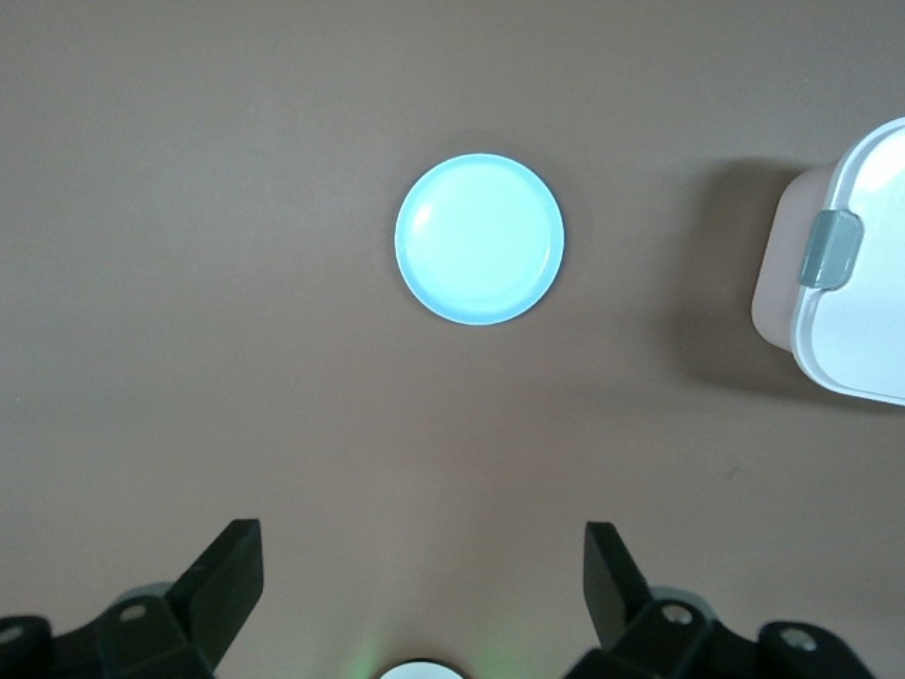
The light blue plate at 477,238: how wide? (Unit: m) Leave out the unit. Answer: 0.187
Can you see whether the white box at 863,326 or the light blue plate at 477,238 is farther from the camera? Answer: light blue plate
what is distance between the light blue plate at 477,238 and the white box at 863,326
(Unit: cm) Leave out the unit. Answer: 37.3
